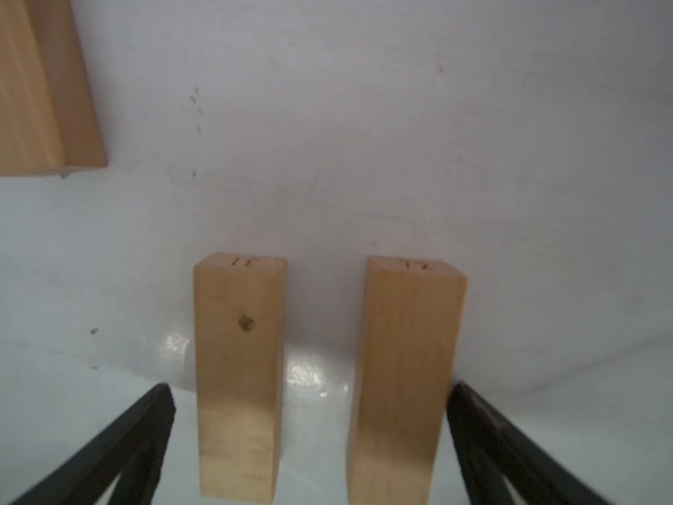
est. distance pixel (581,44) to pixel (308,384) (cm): 12.3
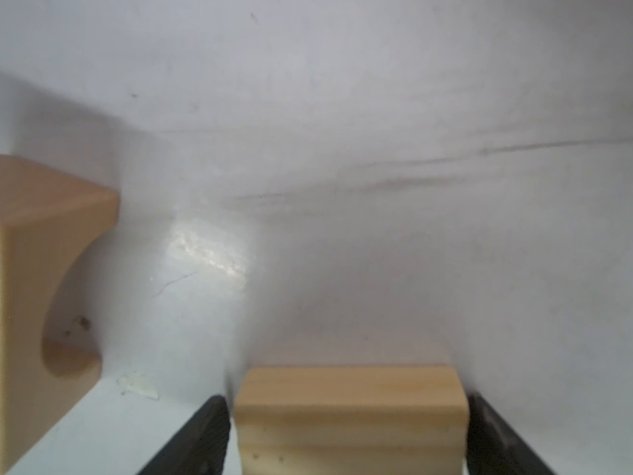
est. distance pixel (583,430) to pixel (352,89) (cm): 11.4
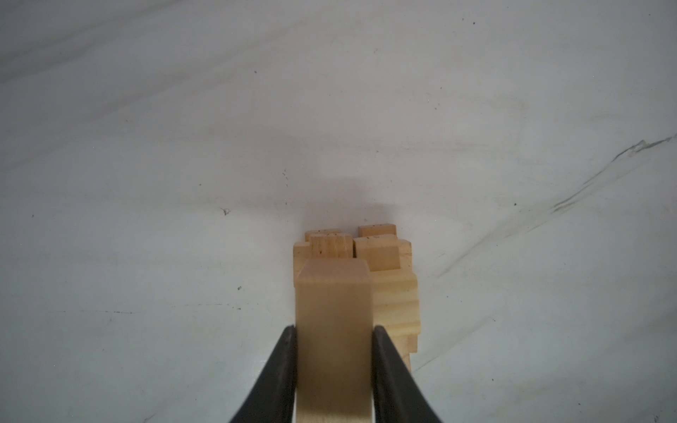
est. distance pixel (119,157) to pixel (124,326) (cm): 11.1
